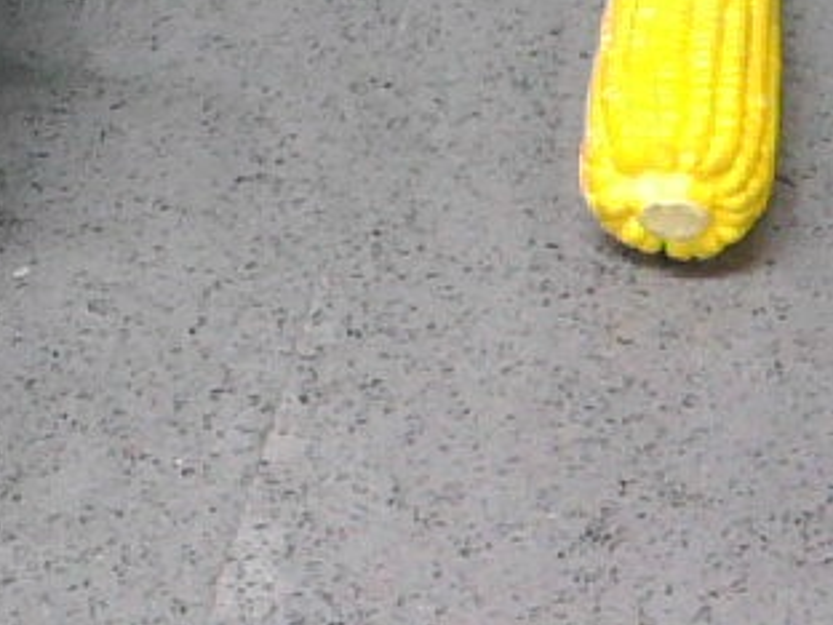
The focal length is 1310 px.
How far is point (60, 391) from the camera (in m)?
0.333
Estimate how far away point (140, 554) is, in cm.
30.5
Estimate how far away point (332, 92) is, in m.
0.401
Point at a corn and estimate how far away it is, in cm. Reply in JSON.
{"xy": [682, 126], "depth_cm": 33.3}
